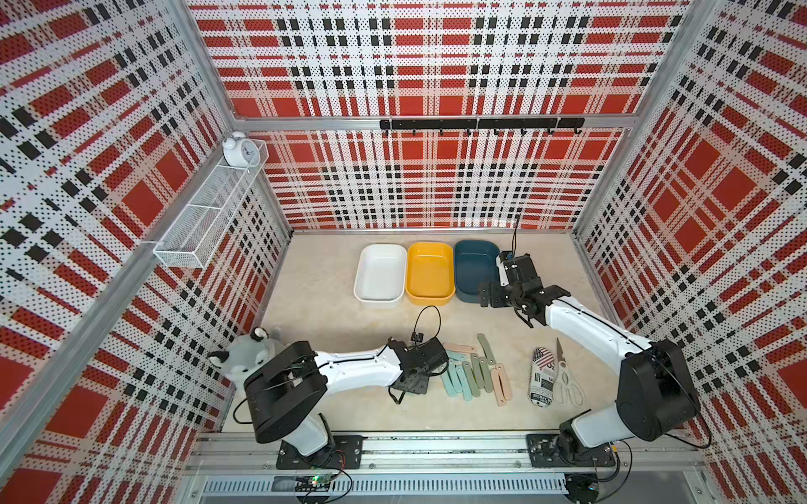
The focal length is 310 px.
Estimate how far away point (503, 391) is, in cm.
83.6
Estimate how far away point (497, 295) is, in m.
0.805
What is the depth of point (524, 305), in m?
0.652
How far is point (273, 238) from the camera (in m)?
1.186
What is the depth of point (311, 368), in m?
0.481
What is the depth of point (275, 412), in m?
0.440
